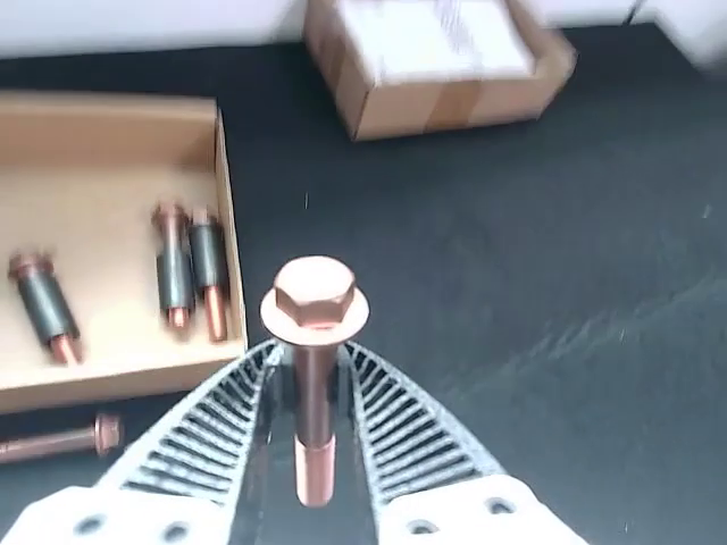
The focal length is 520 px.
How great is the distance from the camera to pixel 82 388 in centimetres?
21.8

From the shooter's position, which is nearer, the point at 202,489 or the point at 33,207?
the point at 202,489

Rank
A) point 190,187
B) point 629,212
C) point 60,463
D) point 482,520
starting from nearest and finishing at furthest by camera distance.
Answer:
point 482,520 → point 60,463 → point 190,187 → point 629,212

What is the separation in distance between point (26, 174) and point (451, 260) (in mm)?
248

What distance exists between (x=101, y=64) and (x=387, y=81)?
0.602 feet

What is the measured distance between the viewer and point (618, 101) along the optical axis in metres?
0.48

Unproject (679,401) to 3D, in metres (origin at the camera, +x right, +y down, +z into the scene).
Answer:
(0.211, 0.089, 0.335)

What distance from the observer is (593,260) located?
37.3cm

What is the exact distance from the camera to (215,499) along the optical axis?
0.253ft

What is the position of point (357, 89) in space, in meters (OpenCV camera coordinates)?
(0.002, -0.119, 0.353)

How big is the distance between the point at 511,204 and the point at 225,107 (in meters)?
0.21

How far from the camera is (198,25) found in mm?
371

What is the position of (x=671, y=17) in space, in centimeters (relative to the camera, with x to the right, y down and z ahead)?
(36.6, -28.3, 59.2)

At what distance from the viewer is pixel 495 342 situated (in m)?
0.32

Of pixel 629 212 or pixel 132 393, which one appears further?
pixel 629 212

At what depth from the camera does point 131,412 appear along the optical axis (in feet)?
0.79

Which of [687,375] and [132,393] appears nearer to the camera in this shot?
[132,393]

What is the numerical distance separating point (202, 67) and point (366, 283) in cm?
18.8

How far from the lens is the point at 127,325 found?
25.4 cm

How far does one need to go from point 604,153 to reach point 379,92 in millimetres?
212

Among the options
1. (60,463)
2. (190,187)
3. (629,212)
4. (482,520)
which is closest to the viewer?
(482,520)

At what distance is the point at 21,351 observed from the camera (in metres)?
0.23

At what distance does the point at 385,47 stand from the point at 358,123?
0.06 m
